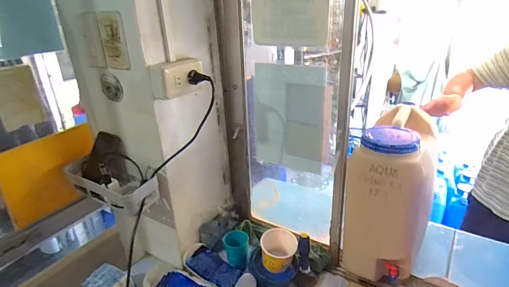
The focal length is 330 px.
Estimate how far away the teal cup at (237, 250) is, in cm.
93.8
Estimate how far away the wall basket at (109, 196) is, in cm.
85.2
